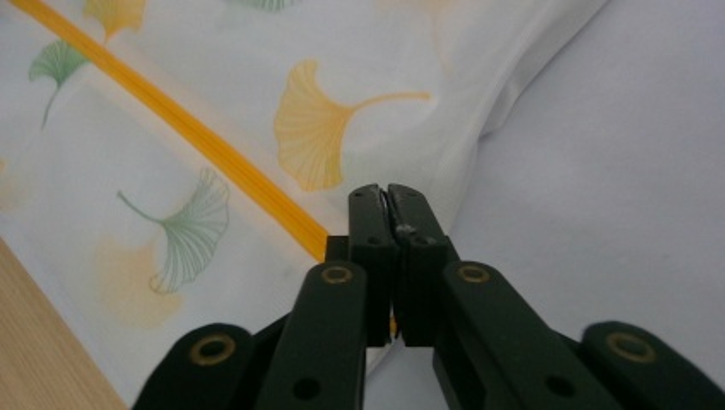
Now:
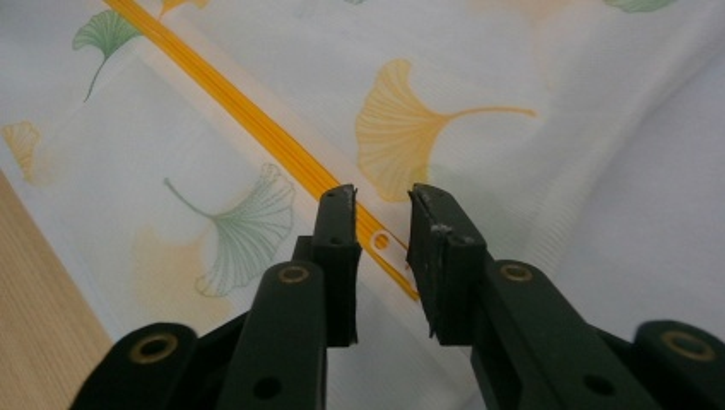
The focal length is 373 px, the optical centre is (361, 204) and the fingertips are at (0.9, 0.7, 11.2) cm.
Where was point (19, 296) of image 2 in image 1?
[2, 313]
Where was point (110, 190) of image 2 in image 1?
[70, 207]
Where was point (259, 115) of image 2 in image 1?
[195, 125]
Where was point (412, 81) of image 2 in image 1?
[319, 78]
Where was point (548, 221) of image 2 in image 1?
[440, 189]
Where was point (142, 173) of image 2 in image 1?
[98, 188]
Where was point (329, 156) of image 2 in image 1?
[256, 155]
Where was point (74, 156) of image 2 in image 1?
[36, 179]
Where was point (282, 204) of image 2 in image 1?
[219, 203]
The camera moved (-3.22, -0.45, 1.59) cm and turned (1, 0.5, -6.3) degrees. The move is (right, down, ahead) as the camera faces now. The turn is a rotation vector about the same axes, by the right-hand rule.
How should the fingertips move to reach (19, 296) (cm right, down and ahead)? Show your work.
Match in image 1: (2, 313)
Lens distortion: small
Corrected for the turn = (2, 313) rotated by (-1, -0.5, 6.3) degrees = (-16, 280)
Shift in x = -16 − 19 = -35 px
Pixels from centre = -16 − 361 = -377 px
Depth = (focal length × move right − pixels from centre × move ahead) ÷ shift = (373 × (-3.22) − (-377) × 1.59) ÷ (-35) = (-1201.06 − (-599.43)) ÷ (-35) = -601.63 ÷ (-35) = 17.2 cm
Right of the camera = (x − centre x) × depth ÷ focal length = (19 − 361) × 17.2 ÷ 373 = -15.8 cm
Down from the camera = (y − centre y) × depth ÷ focal length = (296 − 204) × 17.2 ÷ 373 = 4.2 cm
Offset = (right, down, depth) − fingertips = (-15.8, 4.2, 17.2) − (0.9, 0.7, 11.2) = (-16.7, 3.5, 6.0) cm
Between the fingers? no
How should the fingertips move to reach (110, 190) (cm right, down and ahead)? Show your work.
Match in image 1: (70, 207)
Lens distortion: small
Corrected for the turn = (70, 207) rotated by (-1, -0.5, 6.3) degrees = (66, 181)
Shift in x = 66 − 110 = -44 px
Pixels from centre = 66 − 361 = -295 px
Depth = (focal length × move right − pixels from centre × move ahead) ÷ shift = (373 × (-3.22) − (-295) × 1.59) ÷ (-44) = (-1201.06 − (-469.05)) ÷ (-44) = -732.01 ÷ (-44) = 16.6 cm
Right of the camera = (x − centre x) × depth ÷ focal length = (110 − 361) × 16.6 ÷ 373 = -11.2 cm
Down from the camera = (y − centre y) × depth ÷ focal length = (190 − 204) × 16.6 ÷ 373 = -0.6 cm
Offset = (right, down, depth) − fingertips = (-11.2, -0.6, 16.6) − (0.9, 0.7, 11.2) = (-12.1, -1.3, 5.4) cm
Between the fingers? no
